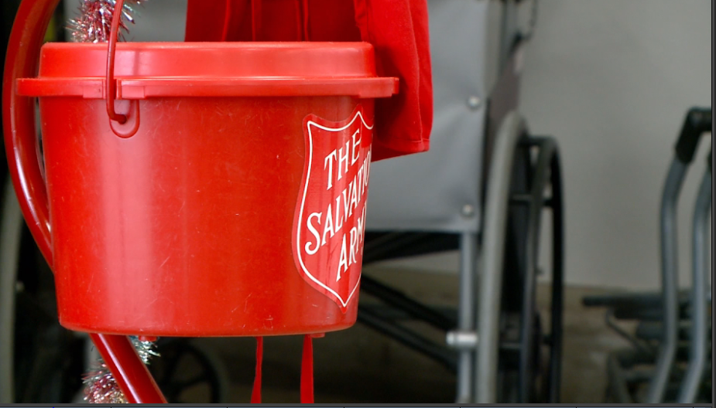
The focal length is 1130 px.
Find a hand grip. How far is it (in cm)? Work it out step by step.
Location: (693, 132)
Edges: (680, 161), (704, 107)
Size in the image = √((704 - 680)² + (161 - 107)²) = 59 px
Real size ≈ 9.3 cm
Distance = focal length × real size / size in the image = 1130 × 9.3 / 59 = 178.1 cm
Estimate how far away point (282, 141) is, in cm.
81.4
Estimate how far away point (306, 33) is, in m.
0.949
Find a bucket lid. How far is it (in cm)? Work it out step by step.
Location: (209, 69)
Edges: (20, 79), (395, 79)
Size in the image = 395 - 20 = 375 px
Real size ≈ 26.9 cm
Distance = focal length × real size / size in the image = 1130 × 26.9 / 375 = 81.1 cm
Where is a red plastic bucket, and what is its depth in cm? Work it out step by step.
Location: (208, 185)
Edges: (47, 191), (366, 178)
Size in the image = √((366 - 47)² + (191 - 178)²) = 319 px
Real size ≈ 23.2 cm
Distance = focal length × real size / size in the image = 1130 × 23.2 / 319 = 82.2 cm
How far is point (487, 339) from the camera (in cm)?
143.7
